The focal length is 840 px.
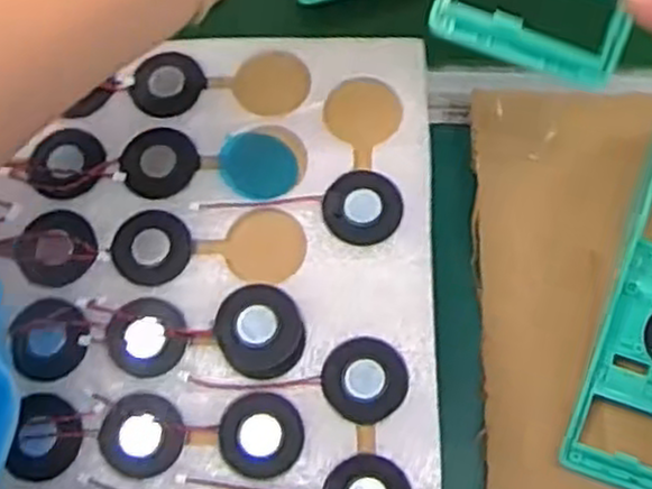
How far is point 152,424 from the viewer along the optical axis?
0.343 metres

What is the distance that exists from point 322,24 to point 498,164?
0.159m

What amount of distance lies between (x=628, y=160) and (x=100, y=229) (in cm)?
28.6

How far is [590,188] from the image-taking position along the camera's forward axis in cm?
46.7

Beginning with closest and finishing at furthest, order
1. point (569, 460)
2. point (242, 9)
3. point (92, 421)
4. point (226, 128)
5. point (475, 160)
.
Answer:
1. point (92, 421)
2. point (226, 128)
3. point (569, 460)
4. point (475, 160)
5. point (242, 9)

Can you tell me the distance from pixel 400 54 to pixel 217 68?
0.279 ft

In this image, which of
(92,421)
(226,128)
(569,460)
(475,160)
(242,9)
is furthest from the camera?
(242,9)

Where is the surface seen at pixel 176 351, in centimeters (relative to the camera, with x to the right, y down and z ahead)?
(-6.2, 4.4, 35.1)

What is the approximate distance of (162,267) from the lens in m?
0.362

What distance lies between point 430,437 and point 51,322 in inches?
6.47

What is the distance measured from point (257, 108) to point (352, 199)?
0.063m

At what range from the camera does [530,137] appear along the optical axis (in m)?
0.477

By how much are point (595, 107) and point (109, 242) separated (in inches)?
11.05

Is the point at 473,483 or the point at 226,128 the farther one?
the point at 473,483

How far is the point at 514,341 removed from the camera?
1.468 ft

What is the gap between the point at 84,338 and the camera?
1.155 feet

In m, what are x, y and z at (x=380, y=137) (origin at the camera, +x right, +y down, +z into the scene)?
(0.025, -0.048, 0.377)

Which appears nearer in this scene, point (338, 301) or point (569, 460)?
point (338, 301)

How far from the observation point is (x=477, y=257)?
1.517ft

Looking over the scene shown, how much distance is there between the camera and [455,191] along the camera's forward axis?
0.475 m

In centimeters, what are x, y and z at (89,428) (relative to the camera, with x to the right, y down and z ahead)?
(-9.5, 7.4, 34.3)

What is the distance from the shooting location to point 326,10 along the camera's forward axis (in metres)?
0.549

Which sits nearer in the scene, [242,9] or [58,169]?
[58,169]
